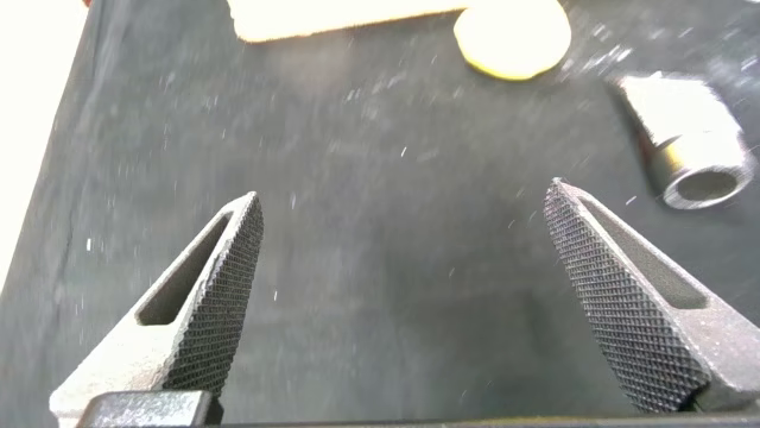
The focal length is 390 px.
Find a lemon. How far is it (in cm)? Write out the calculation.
Pixel: (513, 42)
Opposite edges: (456, 40), (570, 40)
Size in the image = 570 - 456 = 114 px
True size ~ 9.1 cm
Depth = focal length * true size / size in the image = 390 * 9.1 / 114 = 31.1 cm
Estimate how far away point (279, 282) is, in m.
0.277
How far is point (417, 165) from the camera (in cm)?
31.1
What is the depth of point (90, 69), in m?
0.393
